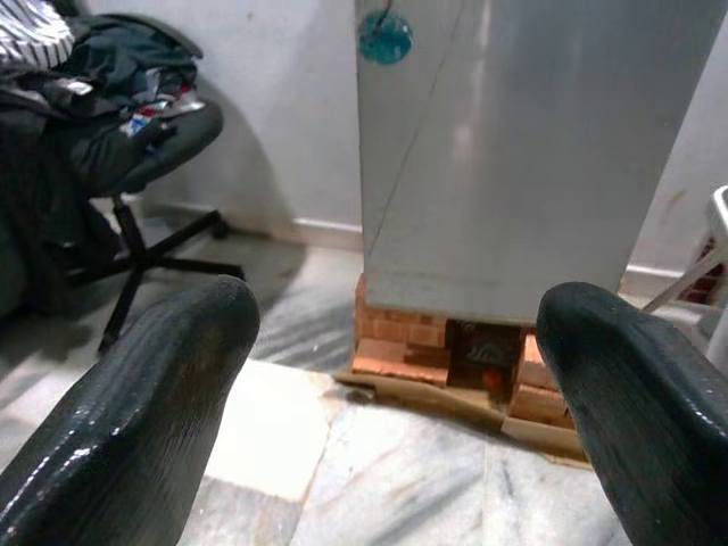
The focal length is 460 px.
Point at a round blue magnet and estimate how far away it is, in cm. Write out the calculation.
Position in the image: (387, 34)
Endpoints: (360, 55), (406, 21)
Apparent size = √((406 - 360)² + (55 - 21)²) = 57 px
Real size ≈ 7.6 cm
Distance = focal length × real size / apparent size = 460 × 7.6 / 57 = 61.3 cm
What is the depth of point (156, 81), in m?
1.068
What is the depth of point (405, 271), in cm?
86.2
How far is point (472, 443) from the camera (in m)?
0.923
